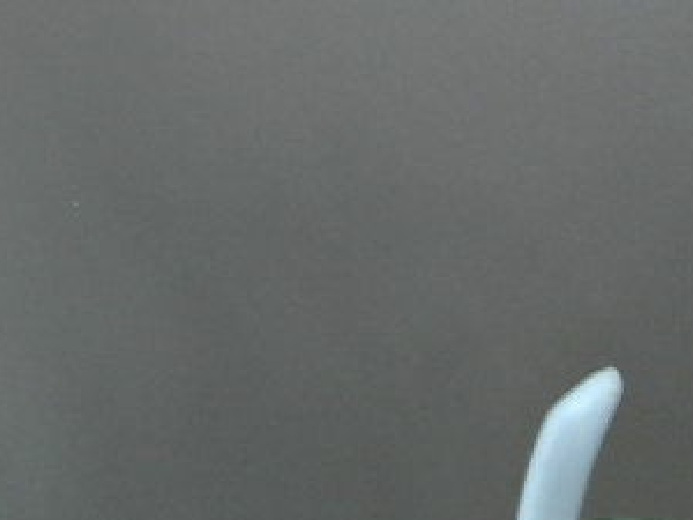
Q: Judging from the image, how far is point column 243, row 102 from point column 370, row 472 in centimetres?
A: 9.9 centimetres
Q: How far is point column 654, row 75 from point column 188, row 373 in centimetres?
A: 13.7 centimetres
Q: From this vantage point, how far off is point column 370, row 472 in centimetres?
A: 25.6 centimetres
